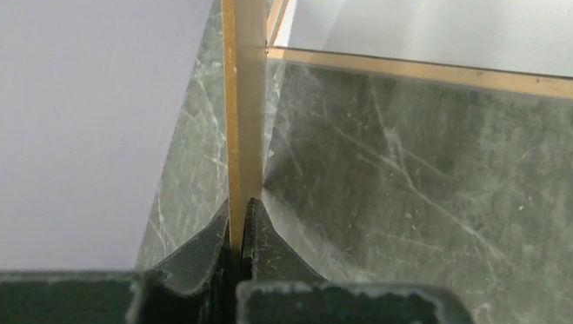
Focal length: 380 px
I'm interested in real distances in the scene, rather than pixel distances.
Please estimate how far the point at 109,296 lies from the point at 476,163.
39.8 centimetres
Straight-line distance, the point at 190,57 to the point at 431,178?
51.5 centimetres
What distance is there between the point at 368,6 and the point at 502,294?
35.7 centimetres
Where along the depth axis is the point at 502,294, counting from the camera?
34.7 centimetres
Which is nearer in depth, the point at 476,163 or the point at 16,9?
the point at 476,163
